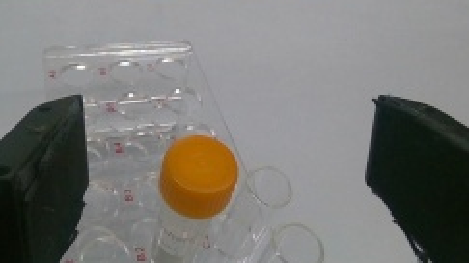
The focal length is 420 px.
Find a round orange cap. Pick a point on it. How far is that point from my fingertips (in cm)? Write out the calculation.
Where the fingertips would meet: pixel (222, 123), depth ≈ 11.2 cm
Round orange cap: pixel (201, 171), depth ≈ 11.2 cm
Forward = object depth − fingertip depth = 11.2 − 11.2 = 0.0 cm
Right of the fingertips ≈ -0.5 cm
Down from the fingertips ≈ 1.3 cm
Total distance = √(forward² + right² + down²) = √(0.0² + (-0.5)² + 1.3²) = 1.4 cm
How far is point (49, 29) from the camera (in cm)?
33.9
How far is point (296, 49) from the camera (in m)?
0.365
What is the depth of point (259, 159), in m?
0.275
